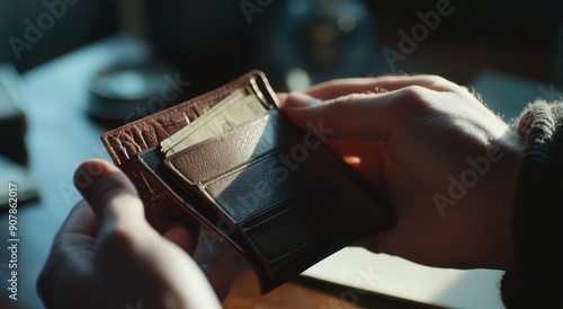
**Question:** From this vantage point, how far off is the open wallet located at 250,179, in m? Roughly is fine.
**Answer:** 0.49 m.

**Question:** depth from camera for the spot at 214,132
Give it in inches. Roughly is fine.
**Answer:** 20 in.

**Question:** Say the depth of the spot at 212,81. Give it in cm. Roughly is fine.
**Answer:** 67 cm.

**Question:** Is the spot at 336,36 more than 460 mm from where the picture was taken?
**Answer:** Yes.

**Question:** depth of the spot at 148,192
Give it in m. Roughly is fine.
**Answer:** 0.48 m.

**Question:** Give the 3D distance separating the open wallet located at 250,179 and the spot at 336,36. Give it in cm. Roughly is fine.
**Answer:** 21 cm.

